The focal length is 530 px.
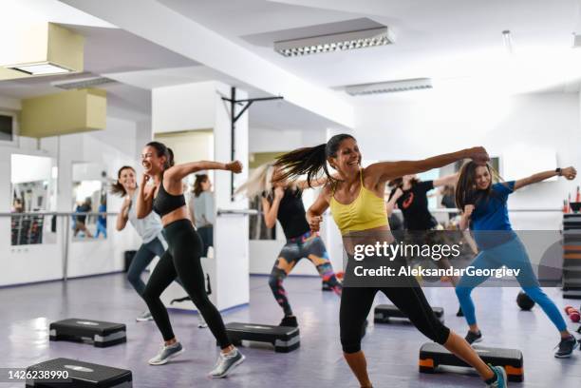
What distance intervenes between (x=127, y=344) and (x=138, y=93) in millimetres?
3613

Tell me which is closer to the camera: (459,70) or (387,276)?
(387,276)

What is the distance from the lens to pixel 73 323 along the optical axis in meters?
4.55

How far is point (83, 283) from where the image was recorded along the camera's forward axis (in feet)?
26.8

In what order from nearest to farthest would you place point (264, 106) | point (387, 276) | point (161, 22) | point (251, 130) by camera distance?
1. point (387, 276)
2. point (161, 22)
3. point (264, 106)
4. point (251, 130)

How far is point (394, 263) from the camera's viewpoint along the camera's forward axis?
2.62 metres

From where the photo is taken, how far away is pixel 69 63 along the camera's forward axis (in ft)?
14.7

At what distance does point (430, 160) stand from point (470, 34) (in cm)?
373

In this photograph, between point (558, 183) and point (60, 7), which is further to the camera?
point (558, 183)

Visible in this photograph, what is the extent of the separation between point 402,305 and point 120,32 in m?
3.19

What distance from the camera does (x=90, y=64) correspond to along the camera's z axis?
17.3 feet

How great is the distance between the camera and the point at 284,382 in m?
3.38

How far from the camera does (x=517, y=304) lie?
5.80 metres

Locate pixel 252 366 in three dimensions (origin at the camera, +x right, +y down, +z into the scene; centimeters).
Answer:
(-27, 121, 374)

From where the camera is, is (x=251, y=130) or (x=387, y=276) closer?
(x=387, y=276)

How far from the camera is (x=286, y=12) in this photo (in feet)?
16.5

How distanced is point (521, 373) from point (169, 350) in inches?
92.4

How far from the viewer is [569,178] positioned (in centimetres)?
349

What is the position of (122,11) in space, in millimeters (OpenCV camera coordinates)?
(-1353, -1468, 4312)

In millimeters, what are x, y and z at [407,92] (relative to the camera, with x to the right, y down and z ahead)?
(1826, -1575, 8320)

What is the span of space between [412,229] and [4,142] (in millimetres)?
5983

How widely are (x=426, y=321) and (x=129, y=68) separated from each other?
4.06m

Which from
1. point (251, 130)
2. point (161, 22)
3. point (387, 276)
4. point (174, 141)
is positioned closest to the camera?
point (387, 276)
